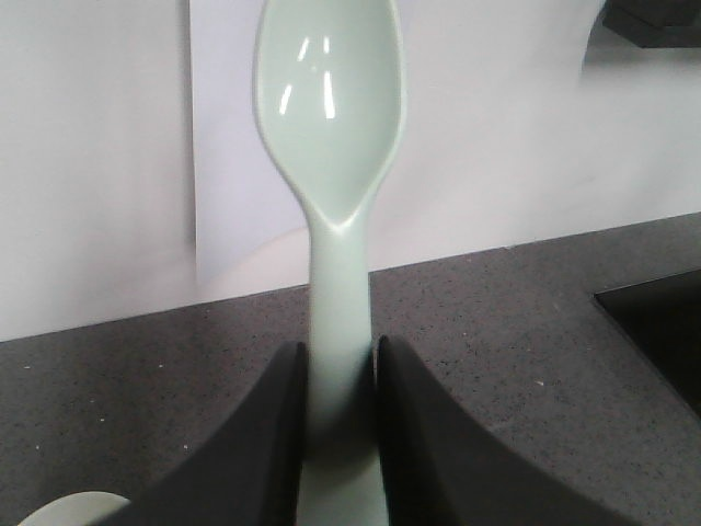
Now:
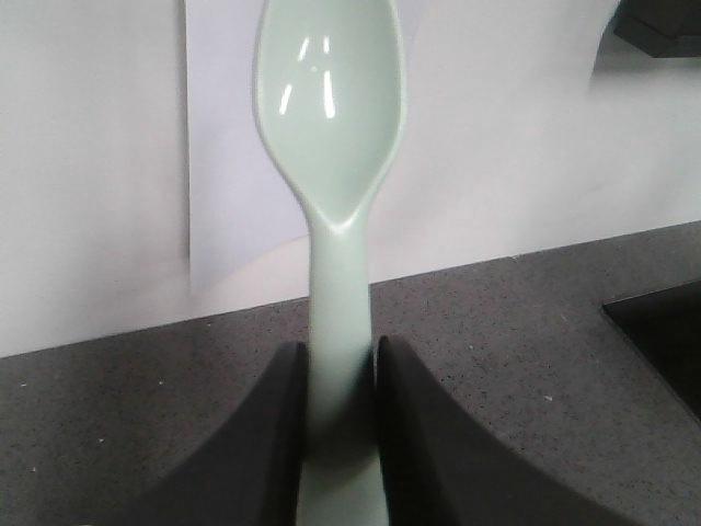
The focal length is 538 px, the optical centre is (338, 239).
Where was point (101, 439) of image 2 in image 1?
[102, 419]
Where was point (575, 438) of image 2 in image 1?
[566, 422]
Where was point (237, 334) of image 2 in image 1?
[235, 320]
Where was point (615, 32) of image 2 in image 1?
[604, 23]
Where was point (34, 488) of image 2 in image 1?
[37, 465]
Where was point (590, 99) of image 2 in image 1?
[582, 90]
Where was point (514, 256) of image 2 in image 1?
[508, 247]
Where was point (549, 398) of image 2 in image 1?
[540, 383]
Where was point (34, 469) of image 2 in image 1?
[37, 447]
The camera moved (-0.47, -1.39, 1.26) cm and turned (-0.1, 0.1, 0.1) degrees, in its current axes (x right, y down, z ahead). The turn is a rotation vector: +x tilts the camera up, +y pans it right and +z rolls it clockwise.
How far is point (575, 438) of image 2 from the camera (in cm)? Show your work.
In image 1: (566, 422)
Lens distortion: small
Corrected for the turn = (566, 422) rotated by (0.1, -0.1, -0.1) degrees = (565, 420)
Shift in y = 420 - 438 = -18 px
Pixels from centre = 420 - 239 = 181 px
Depth = (focal length * move down - pixels from centre * move ahead) / shift = (538 * (-1.39) - 181 * 1.26) / (-18) = (-747.82 - 228.06) / (-18) = -975.88 / (-18) = 54.2 cm
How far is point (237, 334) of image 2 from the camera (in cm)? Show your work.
In image 1: (235, 320)
Lens distortion: small
Corrected for the turn = (235, 320) rotated by (0.1, -0.1, -0.1) degrees = (234, 319)
Shift in y = 319 - 334 = -15 px
Pixels from centre = 319 - 239 = 80 px
Depth = (focal length * move down - pixels from centre * move ahead) / shift = (538 * (-1.39) - 80 * 1.26) / (-15) = (-747.82 - 100.8) / (-15) = -848.62 / (-15) = 56.6 cm
